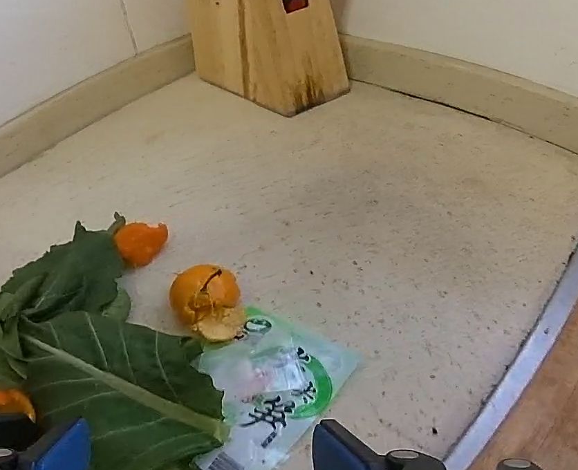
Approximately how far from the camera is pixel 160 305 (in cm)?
28.0

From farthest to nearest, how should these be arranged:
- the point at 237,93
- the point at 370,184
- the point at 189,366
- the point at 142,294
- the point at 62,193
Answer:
the point at 237,93, the point at 62,193, the point at 370,184, the point at 142,294, the point at 189,366

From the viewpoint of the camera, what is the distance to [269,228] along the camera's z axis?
32.5cm

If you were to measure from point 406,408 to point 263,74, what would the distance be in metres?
0.317

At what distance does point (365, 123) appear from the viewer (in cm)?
42.2

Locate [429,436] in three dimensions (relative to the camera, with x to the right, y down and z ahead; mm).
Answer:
(62, 83, 204)

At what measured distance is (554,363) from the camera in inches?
7.79

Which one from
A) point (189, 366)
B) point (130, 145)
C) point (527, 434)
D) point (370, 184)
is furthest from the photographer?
point (130, 145)

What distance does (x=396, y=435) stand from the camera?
0.207 metres

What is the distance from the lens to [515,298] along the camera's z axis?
0.854 feet

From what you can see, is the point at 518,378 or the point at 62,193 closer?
the point at 518,378

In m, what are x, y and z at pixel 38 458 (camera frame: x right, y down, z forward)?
(-0.055, 0.049, 0.096)

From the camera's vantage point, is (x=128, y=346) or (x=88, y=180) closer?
(x=128, y=346)

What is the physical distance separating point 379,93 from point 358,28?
0.230ft

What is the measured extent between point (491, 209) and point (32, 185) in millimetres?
364

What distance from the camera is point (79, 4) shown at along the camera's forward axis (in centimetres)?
44.5

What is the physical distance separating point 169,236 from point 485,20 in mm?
307

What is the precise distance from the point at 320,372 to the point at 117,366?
9.3 cm

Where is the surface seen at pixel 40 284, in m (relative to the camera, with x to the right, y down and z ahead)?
(-0.140, 0.026, 0.269)

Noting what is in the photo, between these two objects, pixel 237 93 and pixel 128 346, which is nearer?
pixel 128 346

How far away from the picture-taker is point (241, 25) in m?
0.424

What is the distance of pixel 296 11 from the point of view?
0.410 metres

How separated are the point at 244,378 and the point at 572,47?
34.2 cm
